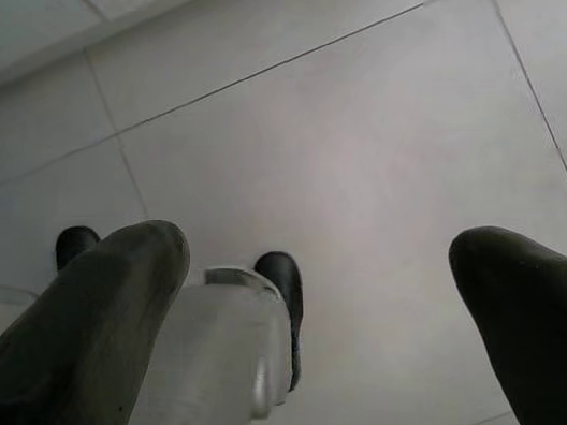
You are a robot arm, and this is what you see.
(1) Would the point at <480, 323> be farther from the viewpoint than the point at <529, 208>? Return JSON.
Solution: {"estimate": false}
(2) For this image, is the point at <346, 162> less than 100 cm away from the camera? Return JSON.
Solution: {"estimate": true}
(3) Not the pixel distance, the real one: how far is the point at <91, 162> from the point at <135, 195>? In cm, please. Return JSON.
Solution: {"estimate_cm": 7.9}
